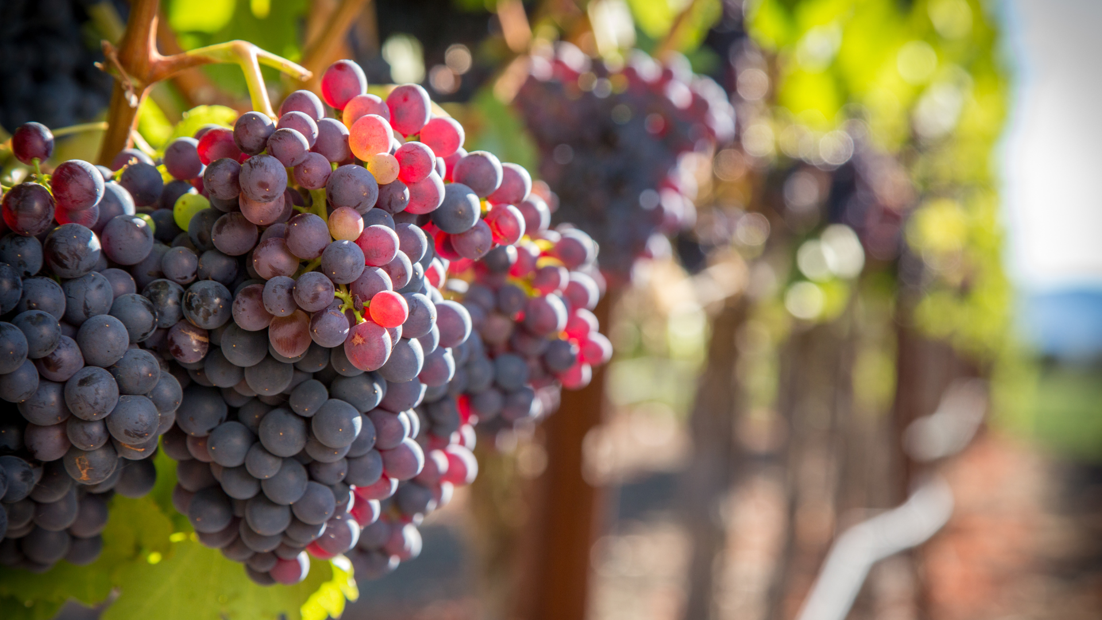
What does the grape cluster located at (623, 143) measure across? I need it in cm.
Approximately 14.4 cm.
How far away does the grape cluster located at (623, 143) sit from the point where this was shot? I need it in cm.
69.2 cm, roughly.
